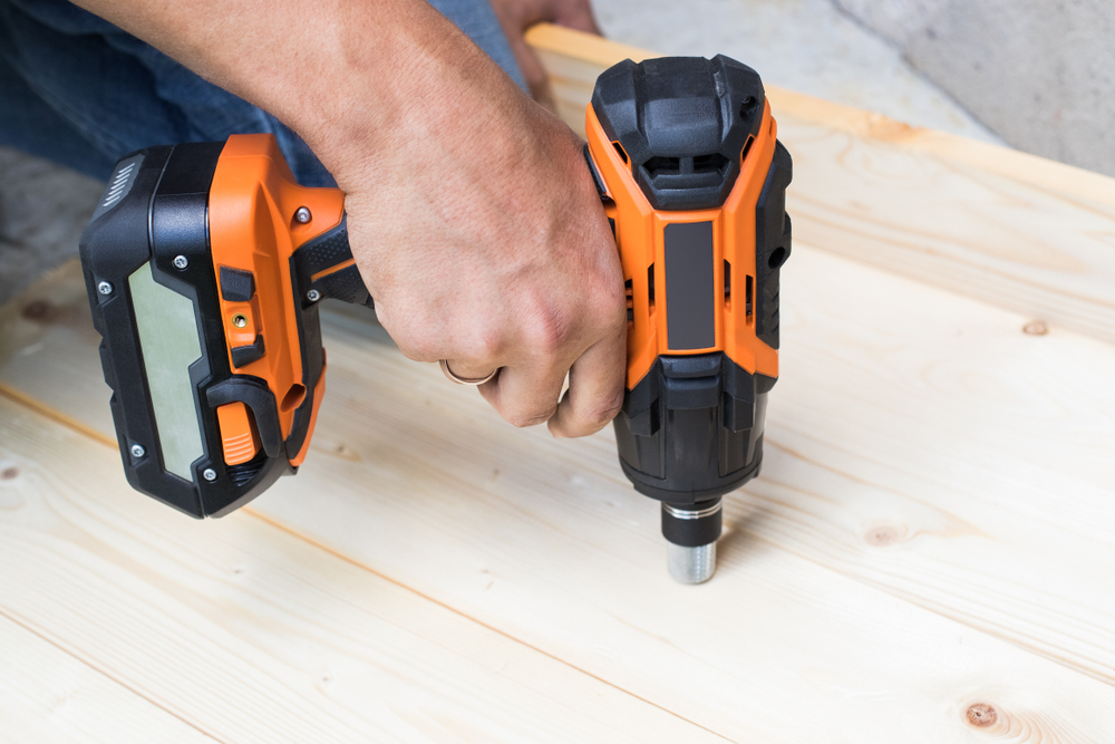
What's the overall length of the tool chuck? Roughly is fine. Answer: 27 mm.
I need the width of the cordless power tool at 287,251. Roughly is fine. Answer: 216 mm.
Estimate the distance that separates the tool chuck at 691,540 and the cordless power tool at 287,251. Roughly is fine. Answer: 166 mm.
